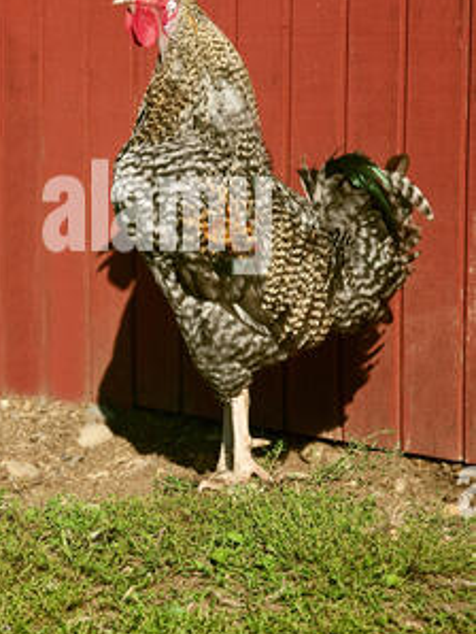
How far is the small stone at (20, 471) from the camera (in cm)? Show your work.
Edge pixels: (2, 465), (39, 473)
Real size: about 16.1 cm
Size in pixels = sqrt((39 - 2)^2 + (473 - 465)^2) = 38 px
Focal length: about 1130 px
Depth = focal length * real size / size in pixels = 1130 * 16.1 / 38 = 478.8 cm
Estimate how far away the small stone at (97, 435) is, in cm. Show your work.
Edge pixels: (77, 437), (113, 437)
Real size: about 16.3 cm
Size in pixels = 113 - 77 = 36 px
Depth = focal length * real size / size in pixels = 1130 * 16.3 / 36 = 511.6 cm
